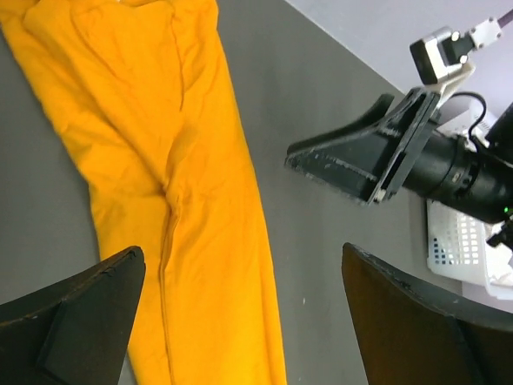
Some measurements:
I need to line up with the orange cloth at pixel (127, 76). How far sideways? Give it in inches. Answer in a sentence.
The TCP must translate sideways to align with the orange cloth at pixel (127, 76), by 3.8 inches to the left.
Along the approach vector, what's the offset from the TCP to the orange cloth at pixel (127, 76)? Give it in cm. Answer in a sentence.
Ignoring sideways offset, the orange cloth at pixel (127, 76) is ahead of the fingertips along the gripper's axis by 18.2 centimetres.
